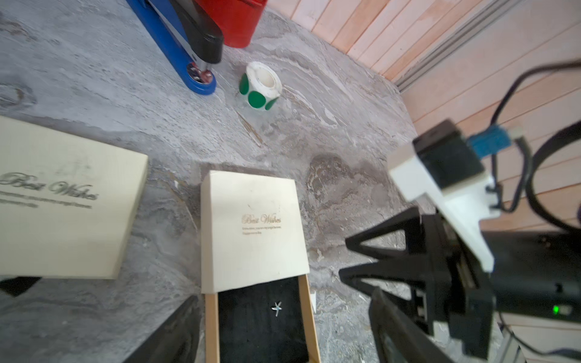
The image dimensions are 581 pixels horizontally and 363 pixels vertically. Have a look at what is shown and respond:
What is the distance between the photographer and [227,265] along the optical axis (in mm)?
154

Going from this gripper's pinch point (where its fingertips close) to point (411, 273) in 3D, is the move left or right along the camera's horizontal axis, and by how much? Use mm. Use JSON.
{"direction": "right", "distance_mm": 89}

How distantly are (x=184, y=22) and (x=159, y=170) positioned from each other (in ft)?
0.439

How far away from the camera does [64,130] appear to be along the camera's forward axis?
157 millimetres

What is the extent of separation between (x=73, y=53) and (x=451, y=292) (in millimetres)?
348

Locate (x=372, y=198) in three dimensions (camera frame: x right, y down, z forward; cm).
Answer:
(15.4, 2.2, 35.9)

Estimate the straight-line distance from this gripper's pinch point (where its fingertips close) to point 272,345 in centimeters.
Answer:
10.3

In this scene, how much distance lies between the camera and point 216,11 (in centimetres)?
23.3

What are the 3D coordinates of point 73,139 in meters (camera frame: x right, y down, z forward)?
(-0.135, -0.028, 0.130)

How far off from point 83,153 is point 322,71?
40.8cm

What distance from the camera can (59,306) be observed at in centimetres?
12.6

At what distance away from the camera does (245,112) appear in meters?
0.265

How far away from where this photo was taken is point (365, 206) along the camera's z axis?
1.114ft

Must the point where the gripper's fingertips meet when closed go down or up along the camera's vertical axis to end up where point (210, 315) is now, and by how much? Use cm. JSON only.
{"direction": "down", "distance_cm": 3.8}

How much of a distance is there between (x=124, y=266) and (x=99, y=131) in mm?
106

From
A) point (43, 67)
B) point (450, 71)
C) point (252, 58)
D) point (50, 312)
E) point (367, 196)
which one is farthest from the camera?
point (450, 71)

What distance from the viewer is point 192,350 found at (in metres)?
0.084

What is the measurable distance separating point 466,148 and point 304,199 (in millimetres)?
182

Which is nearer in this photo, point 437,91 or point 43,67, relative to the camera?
point 43,67

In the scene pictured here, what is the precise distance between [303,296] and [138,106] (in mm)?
232

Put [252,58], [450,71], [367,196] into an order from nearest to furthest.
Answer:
[252,58], [367,196], [450,71]

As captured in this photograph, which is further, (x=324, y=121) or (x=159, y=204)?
(x=324, y=121)

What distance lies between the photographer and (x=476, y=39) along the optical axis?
1.882 feet

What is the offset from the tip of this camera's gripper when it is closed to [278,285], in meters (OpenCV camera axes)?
(-0.006, 0.036, 0.093)

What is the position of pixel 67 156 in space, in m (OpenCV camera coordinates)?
(-0.134, -0.017, 0.125)

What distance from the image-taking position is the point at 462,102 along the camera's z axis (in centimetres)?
59.6
